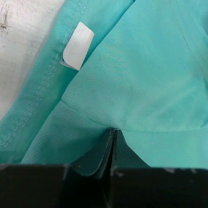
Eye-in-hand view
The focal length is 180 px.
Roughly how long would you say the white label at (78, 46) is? The longest measurement of the white label at (78, 46) is around 3.1 cm.
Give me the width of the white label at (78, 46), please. A gripper closing on the white label at (78, 46) needs an opening of about 1.4 cm.
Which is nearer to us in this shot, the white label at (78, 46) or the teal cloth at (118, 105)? Looking at the white label at (78, 46) and the teal cloth at (118, 105), the camera sits closer to the white label.
